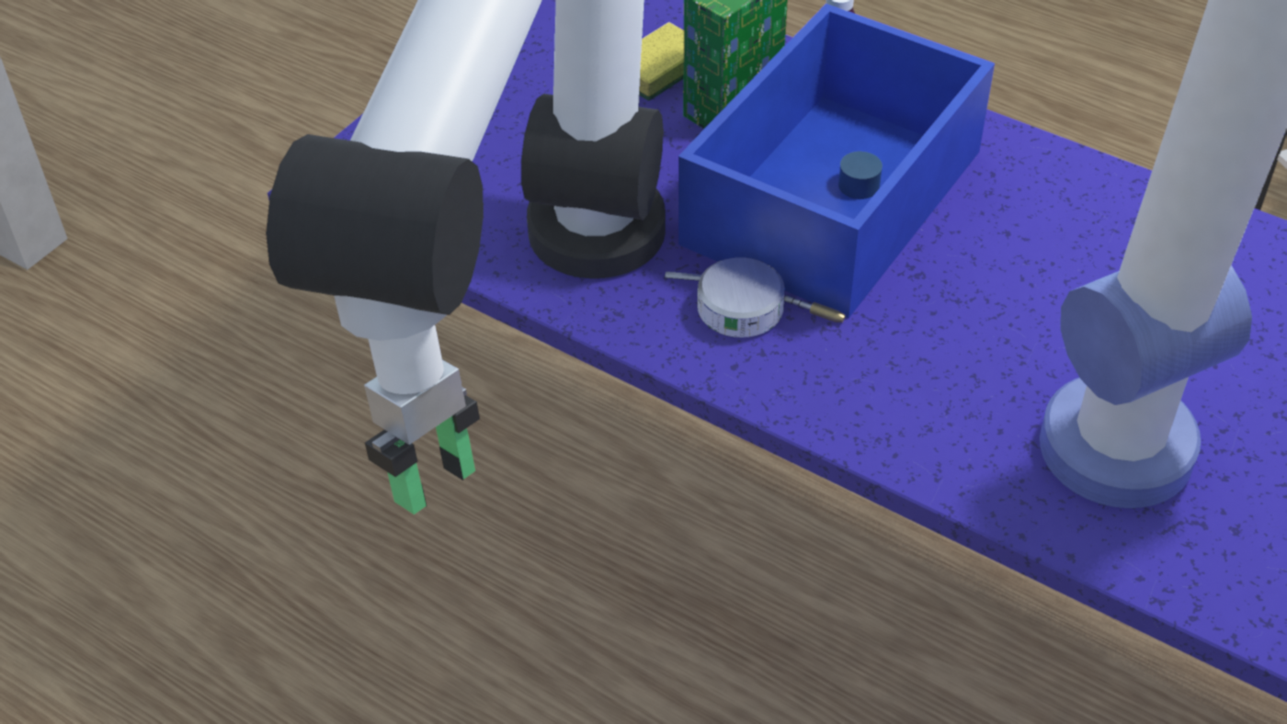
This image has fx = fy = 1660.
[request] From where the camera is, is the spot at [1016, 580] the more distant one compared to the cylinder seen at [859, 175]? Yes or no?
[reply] yes
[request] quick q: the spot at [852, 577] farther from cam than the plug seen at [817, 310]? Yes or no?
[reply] yes
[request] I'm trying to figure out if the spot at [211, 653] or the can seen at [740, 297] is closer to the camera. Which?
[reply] the can seen at [740, 297]
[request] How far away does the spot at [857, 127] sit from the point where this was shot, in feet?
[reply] 6.1 ft
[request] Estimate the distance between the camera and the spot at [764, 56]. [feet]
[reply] 5.9 ft
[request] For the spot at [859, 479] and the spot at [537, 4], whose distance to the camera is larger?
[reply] the spot at [859, 479]
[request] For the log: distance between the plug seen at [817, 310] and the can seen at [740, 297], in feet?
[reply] 0.3 ft
